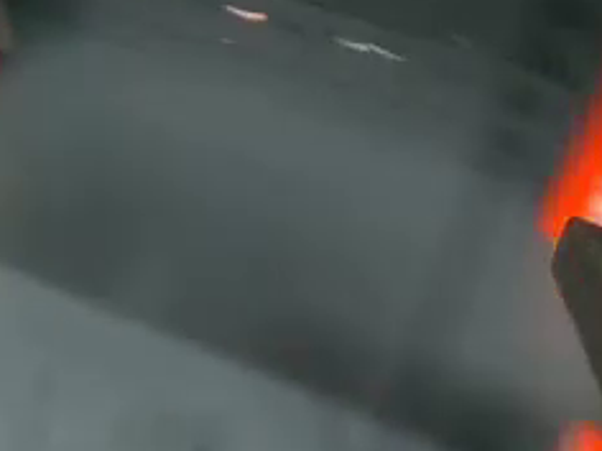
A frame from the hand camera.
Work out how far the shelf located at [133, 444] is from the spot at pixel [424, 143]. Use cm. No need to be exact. 19
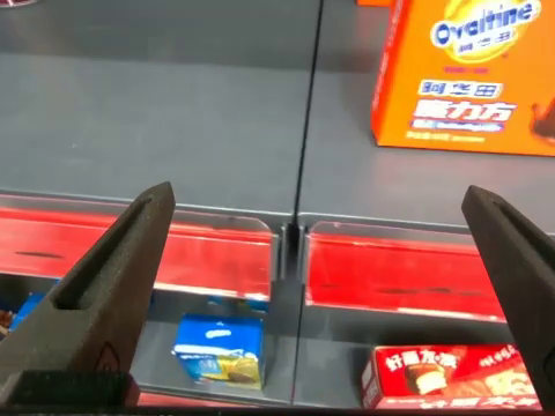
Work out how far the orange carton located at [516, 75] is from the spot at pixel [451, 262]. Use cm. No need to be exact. 10
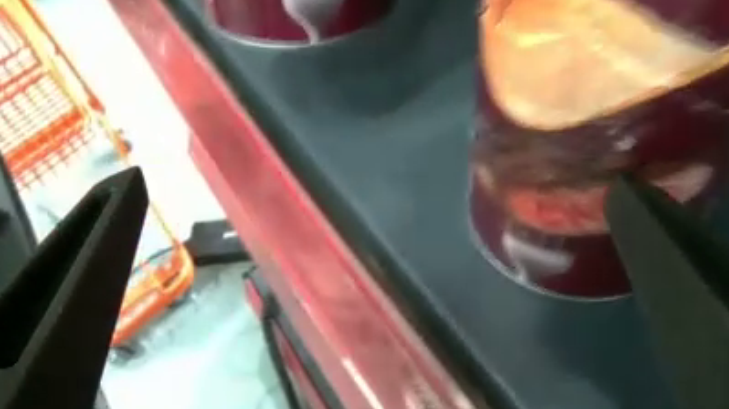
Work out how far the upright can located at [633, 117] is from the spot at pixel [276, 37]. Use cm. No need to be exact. 11
